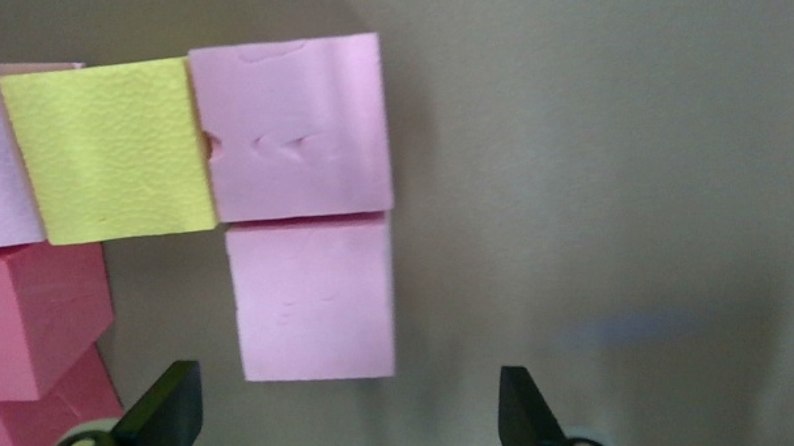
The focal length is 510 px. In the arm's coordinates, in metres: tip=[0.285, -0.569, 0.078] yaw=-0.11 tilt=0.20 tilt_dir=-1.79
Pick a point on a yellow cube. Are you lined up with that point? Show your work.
Yellow cube: at (113, 149)
Where the gripper would land: (357, 345)
Error right in the picture ≈ -0.079 m
Error up in the picture ≈ 0.077 m
Picture right, in the arm's axes = (cos(yaw), sin(yaw)) = (cos(-0.11), sin(-0.11)) = (0.994, -0.110)
Picture up, in the arm's axes = (-sin(yaw), cos(yaw)) = (0.110, 0.994)
Move = error right * picture right + error up * picture up = -0.079 * (0.994, -0.110) + 0.077 * (0.110, 0.994) = (-0.070, 0.085) m
Target = tip + move = (0.285, -0.569) + (-0.070, 0.085) = (0.215, -0.484) m
Distance to move = sqrt((-0.070)^2 + 0.085^2) = 0.110 m
Lined up (within 0.02 m)? 0.110 >= 0.02, so no
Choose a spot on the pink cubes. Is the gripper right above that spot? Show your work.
Pink cubes: at (314, 298)
Where the gripper would land: (357, 345)
Error right in the picture ≈ -0.015 m
Error up in the picture ≈ 0.019 m
Picture right, in the arm's axes = (cos(yaw), sin(yaw)) = (cos(-0.11), sin(-0.11)) = (0.994, -0.110)
Picture up, in the arm's axes = (-sin(yaw), cos(yaw)) = (0.110, 0.994)
Move = error right * picture right + error up * picture up = -0.015 * (0.994, -0.110) + 0.019 * (0.110, 0.994) = (-0.013, 0.021) m
Target = tip + move = (0.285, -0.569) + (-0.013, 0.021) = (0.272, -0.548) m
Distance to move = sqrt((-0.013)^2 + 0.021^2) = 0.025 m
Lined up (within 0.02 m)? 0.025 >= 0.02, so no
